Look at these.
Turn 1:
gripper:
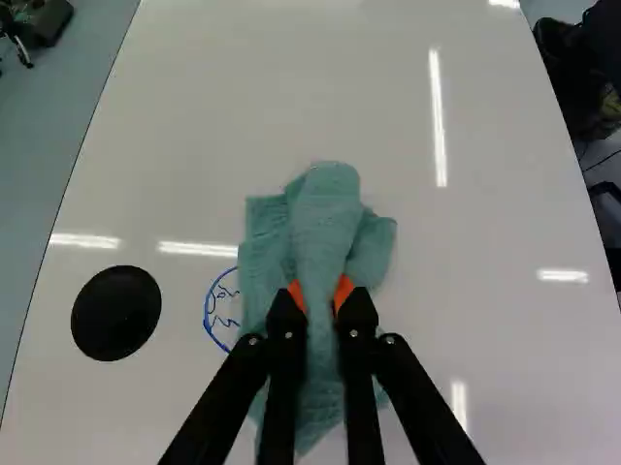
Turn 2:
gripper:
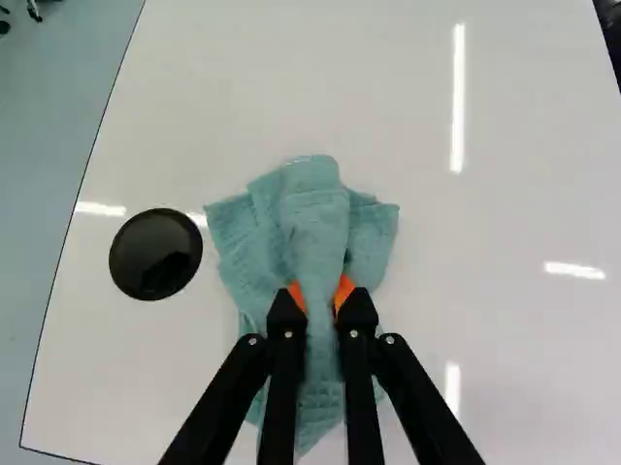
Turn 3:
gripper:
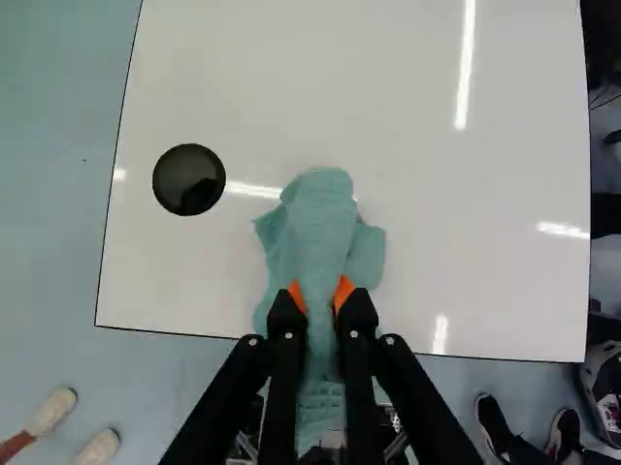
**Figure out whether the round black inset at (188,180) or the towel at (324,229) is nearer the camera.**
The towel.

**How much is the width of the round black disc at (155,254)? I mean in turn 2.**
9.2 cm.

